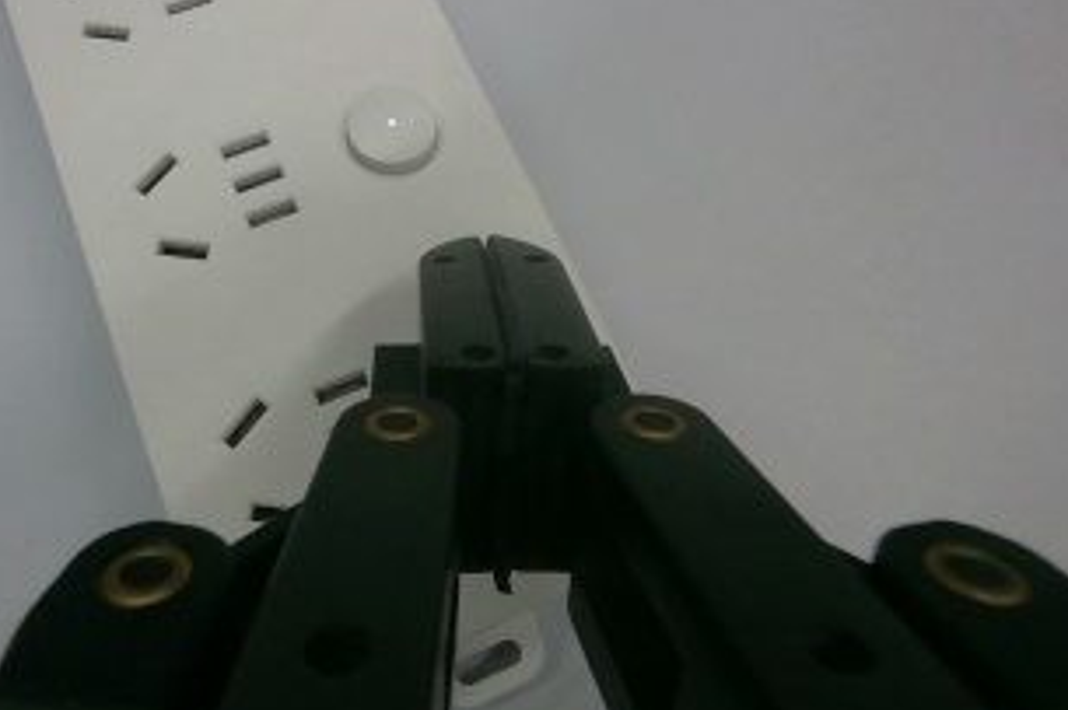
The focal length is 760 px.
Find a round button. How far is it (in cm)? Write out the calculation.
Location: (390, 127)
Endpoints: (344, 131), (439, 131)
Apparent size = 439 - 344 = 95 px
Physical size: about 1.5 cm
Depth = focal length * physical size / apparent size = 760 * 1.5 / 95 = 12.0 cm
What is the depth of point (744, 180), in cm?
15.4
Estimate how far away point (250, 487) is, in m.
0.11
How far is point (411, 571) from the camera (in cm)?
5.9
